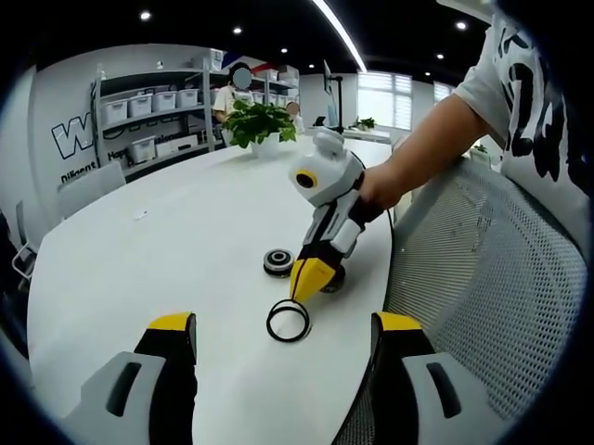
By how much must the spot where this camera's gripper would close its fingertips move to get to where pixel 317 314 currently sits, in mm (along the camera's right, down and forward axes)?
(25, 42, 89)

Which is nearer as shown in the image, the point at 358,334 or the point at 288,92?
the point at 358,334

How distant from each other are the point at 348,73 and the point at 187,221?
231.36 inches

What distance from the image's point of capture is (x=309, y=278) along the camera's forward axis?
187 mm

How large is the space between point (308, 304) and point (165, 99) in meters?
2.482

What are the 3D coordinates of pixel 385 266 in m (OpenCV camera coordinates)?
(0.137, 0.060, 0.265)

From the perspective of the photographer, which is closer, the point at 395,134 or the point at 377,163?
the point at 377,163

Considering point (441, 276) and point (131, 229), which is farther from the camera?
point (131, 229)

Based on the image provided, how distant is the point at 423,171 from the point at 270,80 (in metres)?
4.001

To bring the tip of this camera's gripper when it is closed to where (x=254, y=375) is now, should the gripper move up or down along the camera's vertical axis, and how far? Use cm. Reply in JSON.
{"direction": "down", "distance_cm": 8.0}

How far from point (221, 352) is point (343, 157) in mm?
250

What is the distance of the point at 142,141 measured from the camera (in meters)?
1.614

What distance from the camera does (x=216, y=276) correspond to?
0.256m

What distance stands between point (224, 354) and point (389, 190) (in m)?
0.273

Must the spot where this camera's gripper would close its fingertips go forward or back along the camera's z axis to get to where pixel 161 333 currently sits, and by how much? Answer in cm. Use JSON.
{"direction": "back", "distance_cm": 4.5}

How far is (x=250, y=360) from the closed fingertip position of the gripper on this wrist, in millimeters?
94

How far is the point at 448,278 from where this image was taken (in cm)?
16.7

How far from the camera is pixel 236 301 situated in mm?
220

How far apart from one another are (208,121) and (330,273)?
272.6cm

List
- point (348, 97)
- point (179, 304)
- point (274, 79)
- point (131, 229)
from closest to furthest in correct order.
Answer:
point (179, 304)
point (131, 229)
point (274, 79)
point (348, 97)

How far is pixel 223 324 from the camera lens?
19.0 cm

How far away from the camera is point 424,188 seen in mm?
311

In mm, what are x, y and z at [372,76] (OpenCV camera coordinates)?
(2181, -4090, 3906)

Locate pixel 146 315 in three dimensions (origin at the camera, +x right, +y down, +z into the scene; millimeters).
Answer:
(-191, 117, 183)

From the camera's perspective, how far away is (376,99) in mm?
4194

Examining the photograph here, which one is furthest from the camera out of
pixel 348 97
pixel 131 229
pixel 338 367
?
pixel 348 97

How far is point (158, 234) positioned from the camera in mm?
352
